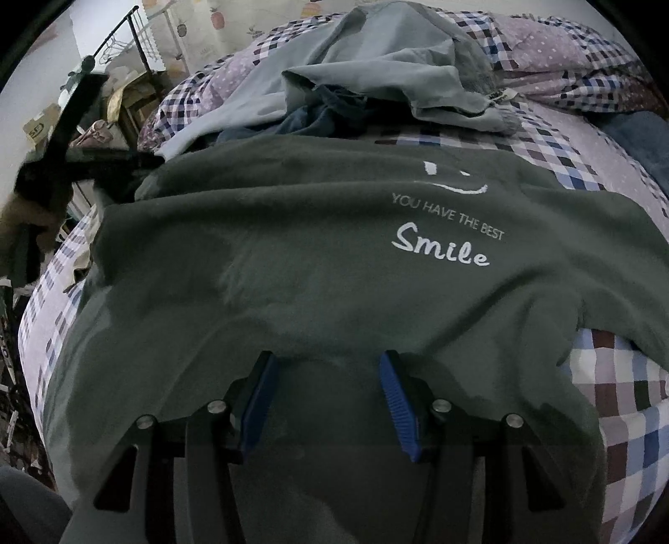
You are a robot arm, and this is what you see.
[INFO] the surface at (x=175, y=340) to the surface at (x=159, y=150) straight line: 487 millimeters
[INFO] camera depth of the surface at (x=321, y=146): 166 millimeters
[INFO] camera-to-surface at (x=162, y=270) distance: 159 millimeters
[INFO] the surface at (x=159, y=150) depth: 393 millimeters
